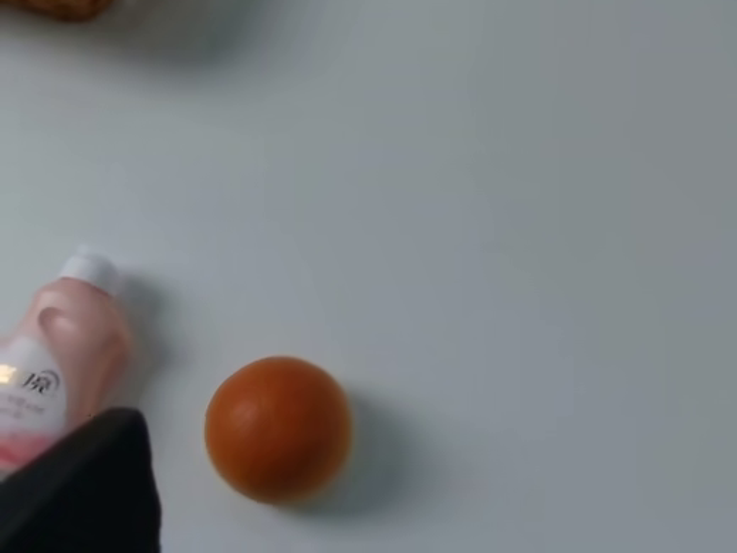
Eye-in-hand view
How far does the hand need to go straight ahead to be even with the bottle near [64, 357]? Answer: 24.8 cm
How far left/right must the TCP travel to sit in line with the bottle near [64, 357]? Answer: Left 18.4 cm
